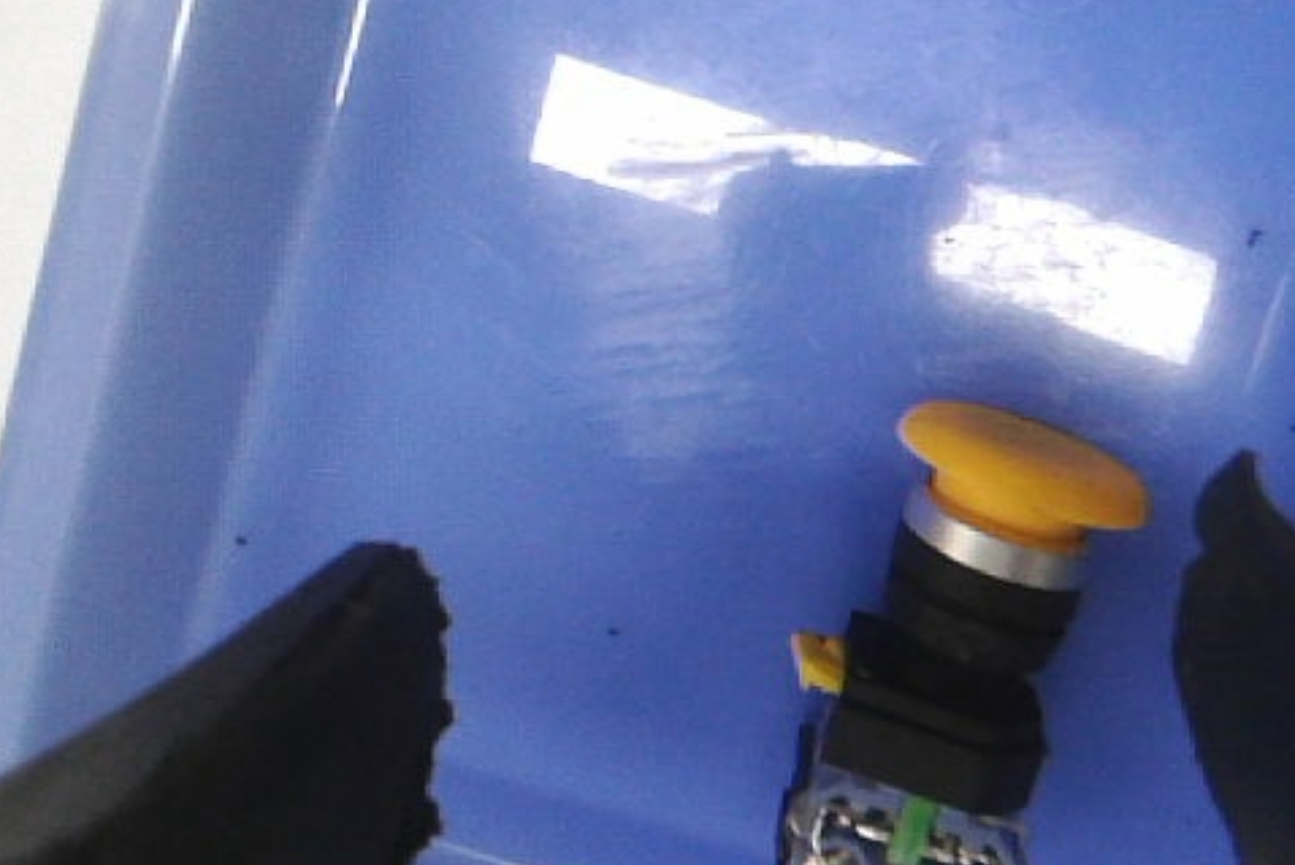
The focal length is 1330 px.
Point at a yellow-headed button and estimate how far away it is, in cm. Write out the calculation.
Pixel: (1020, 481)
Endpoints: (901, 434), (1142, 525)
Size in pixels = √((1142 - 901)² + (525 - 434)²) = 258 px
Actual size ≈ 3.6 cm
Distance from the camera = focal length × actual size / size in pixels = 1330 × 3.6 / 258 = 18.6 cm
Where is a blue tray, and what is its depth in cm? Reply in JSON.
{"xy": [600, 115], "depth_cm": 21.8}
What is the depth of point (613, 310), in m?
0.221
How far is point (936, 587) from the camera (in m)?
0.194
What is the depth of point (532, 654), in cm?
22.7
